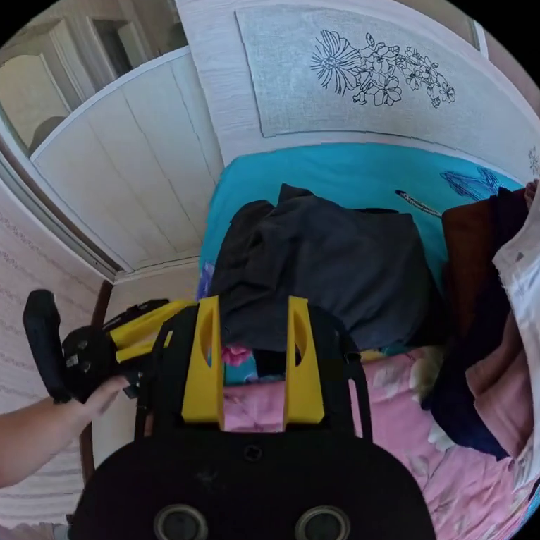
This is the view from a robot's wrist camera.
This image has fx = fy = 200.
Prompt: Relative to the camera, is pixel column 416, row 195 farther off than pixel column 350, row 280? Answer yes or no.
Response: Yes

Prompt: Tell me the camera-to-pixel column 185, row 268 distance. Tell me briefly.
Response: Pixel column 185, row 268 is at a depth of 39.8 in.

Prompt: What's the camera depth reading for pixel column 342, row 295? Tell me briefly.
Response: The depth of pixel column 342, row 295 is 8.7 in.

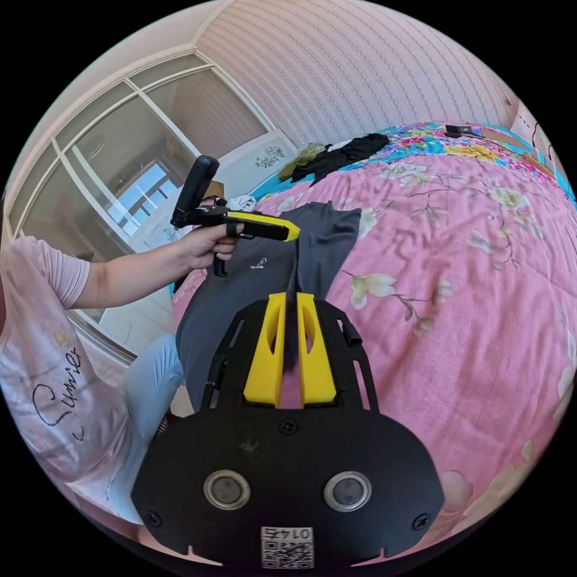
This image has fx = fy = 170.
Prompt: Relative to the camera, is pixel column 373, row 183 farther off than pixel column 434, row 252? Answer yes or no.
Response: Yes

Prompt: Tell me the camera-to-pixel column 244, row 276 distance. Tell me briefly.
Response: Pixel column 244, row 276 is at a depth of 14.6 in.

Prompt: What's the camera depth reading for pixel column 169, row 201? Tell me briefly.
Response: The depth of pixel column 169, row 201 is 37.8 in.

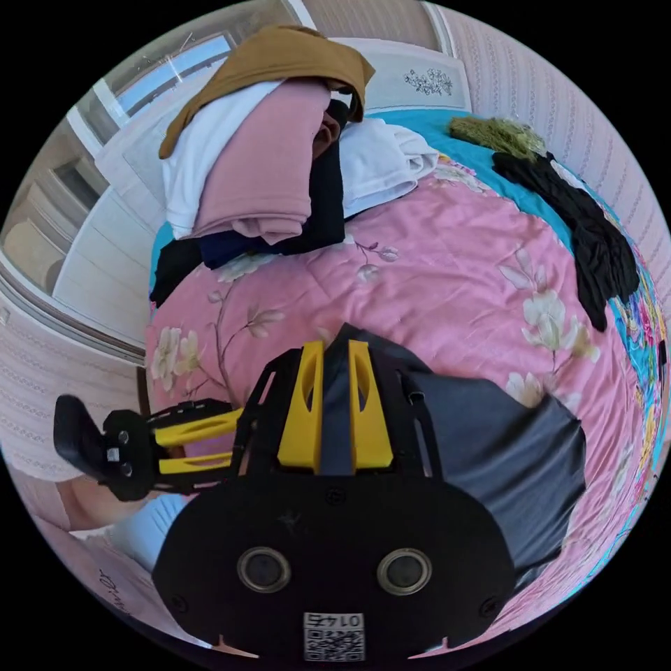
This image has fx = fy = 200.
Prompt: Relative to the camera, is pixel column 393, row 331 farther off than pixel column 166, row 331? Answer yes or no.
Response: No

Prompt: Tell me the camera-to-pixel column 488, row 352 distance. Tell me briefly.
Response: Pixel column 488, row 352 is at a depth of 6.6 in.

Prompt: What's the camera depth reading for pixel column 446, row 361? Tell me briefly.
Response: The depth of pixel column 446, row 361 is 6.9 in.

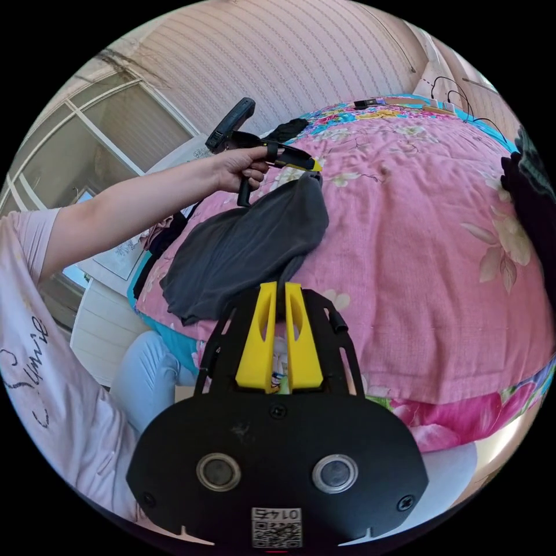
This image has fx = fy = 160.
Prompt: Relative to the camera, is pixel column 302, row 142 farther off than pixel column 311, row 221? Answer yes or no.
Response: Yes

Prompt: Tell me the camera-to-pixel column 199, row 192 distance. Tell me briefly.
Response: Pixel column 199, row 192 is at a depth of 8.4 in.

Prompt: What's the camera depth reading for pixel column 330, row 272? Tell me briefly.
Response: The depth of pixel column 330, row 272 is 6.4 in.

